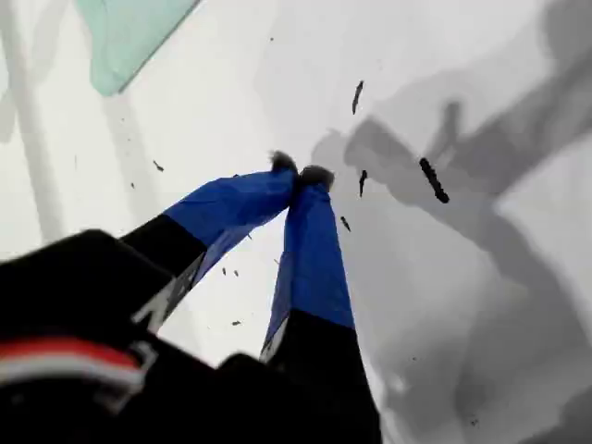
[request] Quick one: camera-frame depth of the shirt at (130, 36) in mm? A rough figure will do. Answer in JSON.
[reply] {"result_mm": 241}
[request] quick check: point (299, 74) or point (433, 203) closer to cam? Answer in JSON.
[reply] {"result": "point (433, 203)"}
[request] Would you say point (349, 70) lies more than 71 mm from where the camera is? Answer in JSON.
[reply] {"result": true}
